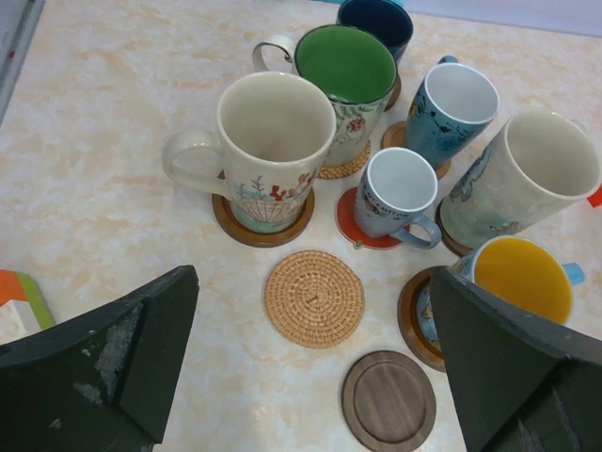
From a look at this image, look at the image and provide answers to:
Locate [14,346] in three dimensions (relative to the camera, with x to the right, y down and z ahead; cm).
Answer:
(-5.6, 2.3, 8.0)

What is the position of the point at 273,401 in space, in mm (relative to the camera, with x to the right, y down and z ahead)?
(-25, 156, 361)

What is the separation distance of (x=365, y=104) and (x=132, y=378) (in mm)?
326

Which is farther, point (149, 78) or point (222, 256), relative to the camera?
point (149, 78)

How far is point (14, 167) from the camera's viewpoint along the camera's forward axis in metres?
0.422

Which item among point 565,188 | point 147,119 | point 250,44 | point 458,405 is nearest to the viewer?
point 458,405

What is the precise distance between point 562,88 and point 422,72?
0.223 metres

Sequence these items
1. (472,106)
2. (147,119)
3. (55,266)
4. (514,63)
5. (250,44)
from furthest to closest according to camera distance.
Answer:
(514,63) > (250,44) > (147,119) > (472,106) > (55,266)

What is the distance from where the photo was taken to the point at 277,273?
407mm

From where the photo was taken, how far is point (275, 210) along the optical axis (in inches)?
14.46

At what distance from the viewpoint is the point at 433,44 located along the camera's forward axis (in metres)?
0.598

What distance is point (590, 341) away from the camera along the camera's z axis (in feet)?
0.266

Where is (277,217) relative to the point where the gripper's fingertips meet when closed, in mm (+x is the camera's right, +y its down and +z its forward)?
(-26, -27, 236)

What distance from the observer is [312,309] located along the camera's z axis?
0.396 m

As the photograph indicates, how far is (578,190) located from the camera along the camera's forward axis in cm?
34.1

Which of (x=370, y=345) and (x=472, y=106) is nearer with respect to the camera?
(x=370, y=345)

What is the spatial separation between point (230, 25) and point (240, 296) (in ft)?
1.239

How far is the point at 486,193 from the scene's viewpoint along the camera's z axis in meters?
0.367

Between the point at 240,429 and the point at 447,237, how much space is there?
0.289 meters

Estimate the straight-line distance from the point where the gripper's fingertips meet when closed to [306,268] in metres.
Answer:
0.265

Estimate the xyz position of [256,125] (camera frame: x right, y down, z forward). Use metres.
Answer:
(-0.040, -0.089, 0.364)

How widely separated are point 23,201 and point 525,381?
18.22 inches

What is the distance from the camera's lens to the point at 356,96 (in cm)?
39.4

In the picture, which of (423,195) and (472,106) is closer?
(423,195)

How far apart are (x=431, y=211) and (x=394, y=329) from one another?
0.488ft

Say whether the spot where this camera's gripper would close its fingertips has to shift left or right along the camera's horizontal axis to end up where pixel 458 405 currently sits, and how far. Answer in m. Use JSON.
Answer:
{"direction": "right", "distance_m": 0.043}

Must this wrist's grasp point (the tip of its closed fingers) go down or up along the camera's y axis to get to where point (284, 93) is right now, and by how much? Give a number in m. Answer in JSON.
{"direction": "up", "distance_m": 0.130}
